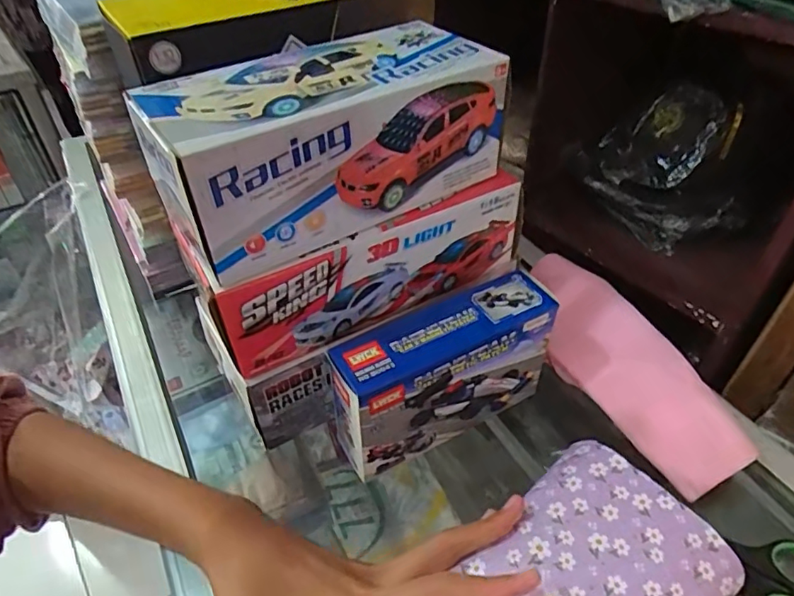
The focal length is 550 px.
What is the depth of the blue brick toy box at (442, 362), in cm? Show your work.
Edge pixels: (335, 419), (557, 312)
True size ≈ 16.3 cm
Size in pixels = √((557 - 335)² + (419 - 312)²) = 246 px
Depth = focal length · true size / size in pixels = 550 · 16.3 / 246 = 36.4 cm
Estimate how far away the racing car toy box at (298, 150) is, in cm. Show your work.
Edge pixels: (148, 169), (508, 72)
True size ≈ 21.4 cm
Size in pixels = √((508 - 148)² + (169 - 72)²) = 373 px
Depth = focal length · true size / size in pixels = 550 · 21.4 / 373 = 31.6 cm
